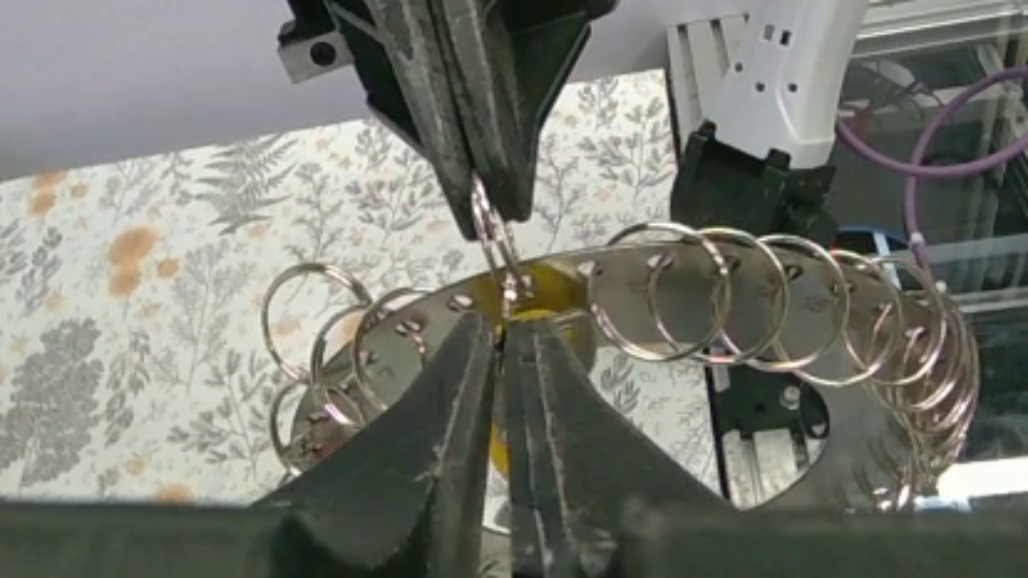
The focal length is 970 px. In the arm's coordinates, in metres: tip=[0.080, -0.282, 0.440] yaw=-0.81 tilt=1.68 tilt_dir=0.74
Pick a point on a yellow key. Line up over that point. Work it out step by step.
Yellow key: at (537, 296)
Where the gripper would land: below the image
Gap right in the image ≈ 0.007 m
Gap up in the image ≈ 0.010 m
Image right, in the arm's axes = (cos(yaw), sin(yaw)) = (cos(-0.81), sin(-0.81)) = (0.689, -0.724)
Image up, in the arm's axes = (-sin(yaw), cos(yaw)) = (0.724, 0.689)
Move = gap right * image right + gap up * image up = 0.007 * (0.689, -0.724) + 0.010 * (0.724, 0.689) = (0.012, 0.002) m
Target = tip + move = (0.080, -0.282) + (0.012, 0.002) = (0.092, -0.280) m
Length of the move = sqrt(0.012^2 + 0.002^2) = 0.012 m
Lined up before moving (within 0.02 m)? 0.012 < 0.02, so yes
